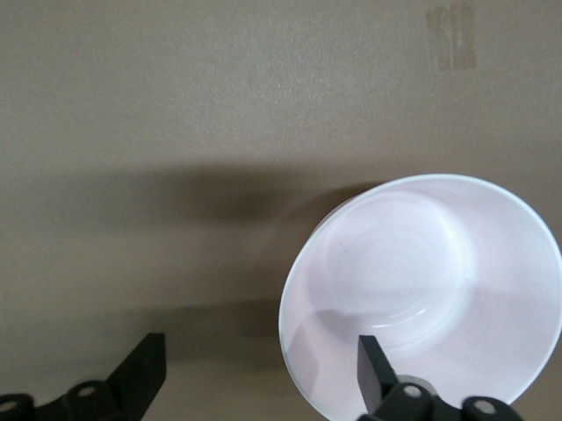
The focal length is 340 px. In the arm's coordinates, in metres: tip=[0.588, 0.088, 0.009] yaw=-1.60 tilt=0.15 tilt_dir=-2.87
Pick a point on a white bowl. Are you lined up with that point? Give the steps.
White bowl: pixel (440, 265)
Going straight down, the gripper lands at: (262, 323)
Offset right in the picture: about 0.094 m
Offset up in the picture: about 0.029 m
Picture right, in the arm's axes = (cos(yaw), sin(yaw)) = (cos(-1.60), sin(-1.60)) = (-0.029, -1.000)
Picture up, in the arm's axes = (-sin(yaw), cos(yaw)) = (1.000, -0.029)
Move = offset right * picture right + offset up * picture up = 0.094 * (-0.029, -1.000) + 0.029 * (1.000, -0.029) = (0.026, -0.095) m
Goal = tip + move = (0.588, 0.088) + (0.026, -0.095) = (0.614, -0.007) m
Length of the move = sqrt(0.026^2 + (-0.095)^2) = 0.098 m
Lined up (within 0.02 m)? 0.098 >= 0.02, so no
